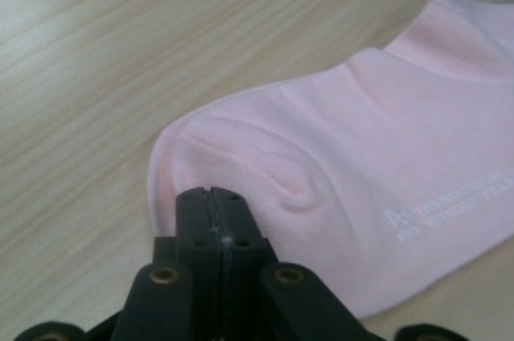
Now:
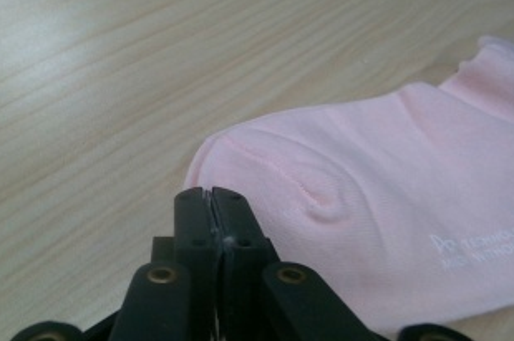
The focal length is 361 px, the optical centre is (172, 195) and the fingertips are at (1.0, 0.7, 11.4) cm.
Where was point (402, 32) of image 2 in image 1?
out of view
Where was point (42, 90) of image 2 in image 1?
[17, 65]
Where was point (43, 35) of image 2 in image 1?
[14, 10]
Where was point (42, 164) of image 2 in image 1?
[22, 139]
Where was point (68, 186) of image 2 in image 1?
[49, 159]
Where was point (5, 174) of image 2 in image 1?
out of view
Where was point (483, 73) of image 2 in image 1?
[429, 27]
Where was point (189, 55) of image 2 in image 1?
[162, 22]
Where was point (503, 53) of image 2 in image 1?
[448, 7]
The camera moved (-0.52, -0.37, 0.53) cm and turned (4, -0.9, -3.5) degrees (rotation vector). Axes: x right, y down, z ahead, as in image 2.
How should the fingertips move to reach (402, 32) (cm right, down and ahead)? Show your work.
Match in image 1: out of view, so can't triangulate
Estimated depth ~ 17.1 cm
Right of the camera = (x - centre x) * depth / focal length = (402 - 172) * 17.1 / 361 = 10.9 cm
Down from the camera = (y - centre y) * depth / focal length = (32 - 195) * 17.1 / 361 = -7.7 cm
From the fingertips = (right, down, depth) - fingertips = (10.9, -7.7, 17.1) - (1.0, 0.7, 11.4) = (9.9, -8.4, 5.7) cm
Between the fingers? no
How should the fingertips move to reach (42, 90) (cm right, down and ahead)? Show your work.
Match in image 1: (17, 65)
Lens distortion: small
Corrected for the turn = (17, 65) rotated by (-4, 0.9, 3.5) degrees = (34, 85)
Shift in x = 34 - 42 = -8 px, too small to triangulate
Estimated depth ~ 14.9 cm
Right of the camera = (x - centre x) * depth / focal length = (42 - 172) * 14.9 / 361 = -5.4 cm
Down from the camera = (y - centre y) * depth / focal length = (90 - 195) * 14.9 / 361 = -4.3 cm
From the fingertips = (right, down, depth) - fingertips = (-5.4, -4.3, 14.9) - (1.0, 0.7, 11.4) = (-6.4, -5.0, 3.5) cm
Between the fingers? no
